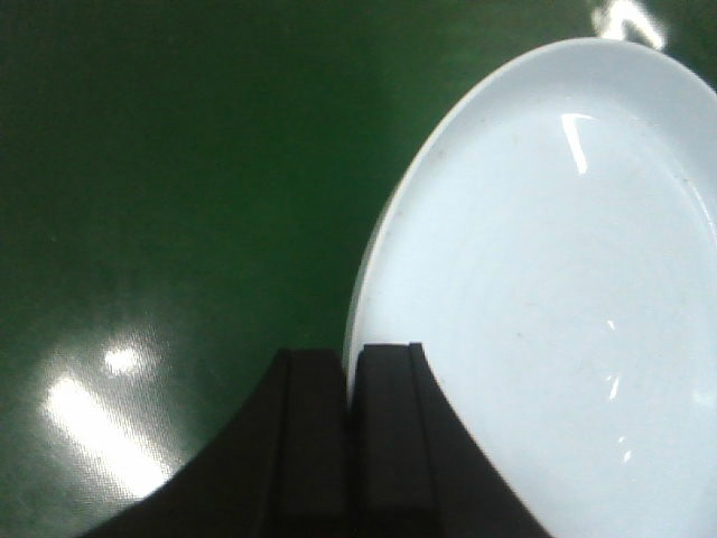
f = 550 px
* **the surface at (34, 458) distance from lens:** 23.9 centimetres
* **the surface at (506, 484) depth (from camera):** 7.5 centimetres
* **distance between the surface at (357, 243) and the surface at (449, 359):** 14.8 centimetres
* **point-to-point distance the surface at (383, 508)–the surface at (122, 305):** 22.1 centimetres
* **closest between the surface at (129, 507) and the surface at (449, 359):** The surface at (449, 359)
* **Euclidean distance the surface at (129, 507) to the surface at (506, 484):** 19.5 centimetres
